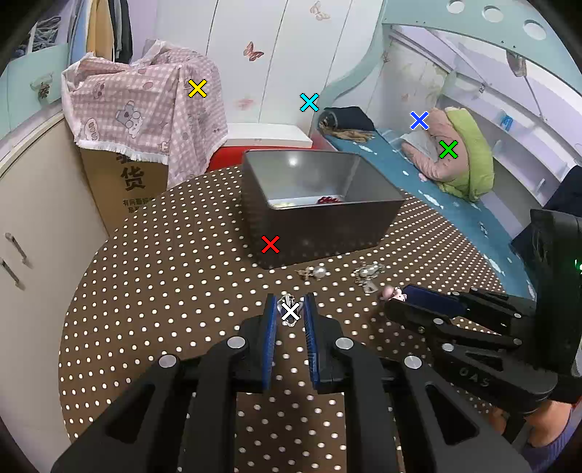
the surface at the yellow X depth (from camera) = 62.4 centimeters.
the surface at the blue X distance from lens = 159.4 centimeters.
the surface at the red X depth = 17.6 centimeters.
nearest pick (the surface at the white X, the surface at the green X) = The surface at the white X.
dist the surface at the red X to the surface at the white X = 6.3 centimeters.
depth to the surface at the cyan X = 134.2 centimeters.
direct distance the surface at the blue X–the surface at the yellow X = 188.5 centimeters.
